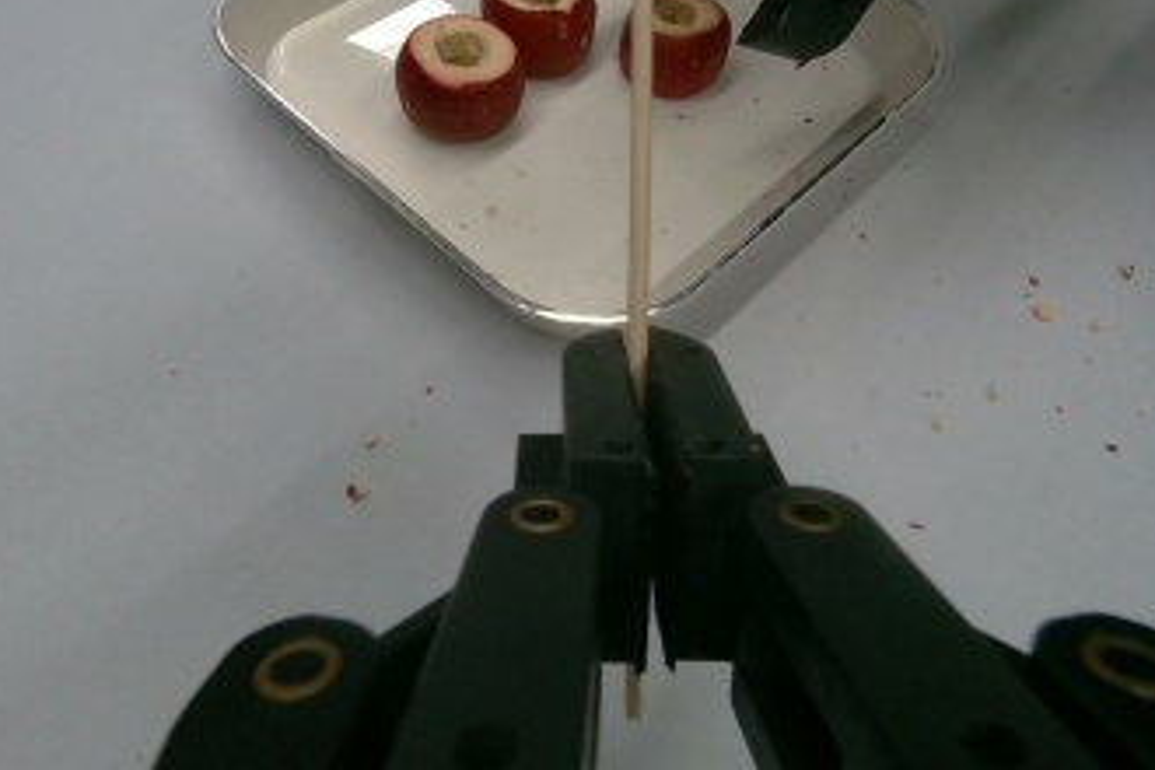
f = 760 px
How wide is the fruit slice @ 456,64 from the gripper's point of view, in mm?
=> 30 mm
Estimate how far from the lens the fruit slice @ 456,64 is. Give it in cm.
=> 19.0 cm
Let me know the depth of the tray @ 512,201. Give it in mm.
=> 183 mm
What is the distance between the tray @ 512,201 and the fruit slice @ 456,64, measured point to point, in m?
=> 0.039 m
